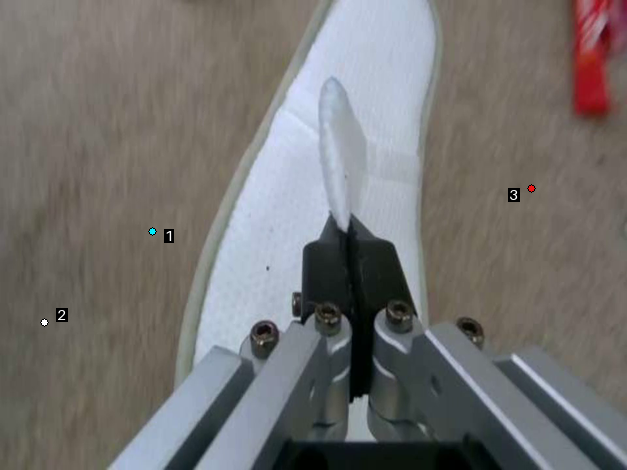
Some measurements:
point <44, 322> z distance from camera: 25.2 centimeters
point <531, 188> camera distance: 33.9 centimeters
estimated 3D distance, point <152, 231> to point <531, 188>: 38.7 centimeters
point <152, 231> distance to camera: 29.3 centimeters
